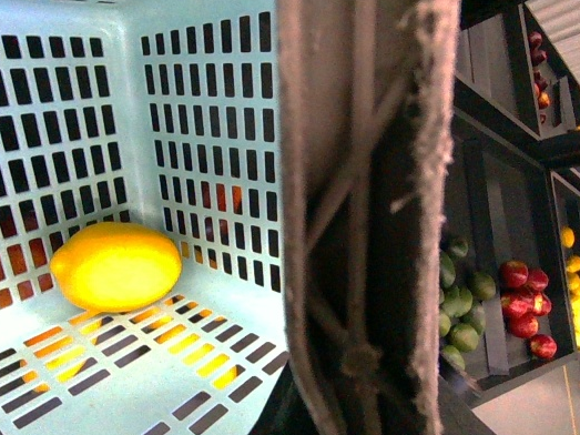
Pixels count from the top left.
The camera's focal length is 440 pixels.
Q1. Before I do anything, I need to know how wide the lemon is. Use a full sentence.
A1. To grasp the lemon, the gripper must open about 60 millimetres.

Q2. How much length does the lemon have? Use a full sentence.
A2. The length of the lemon is about 84 millimetres.

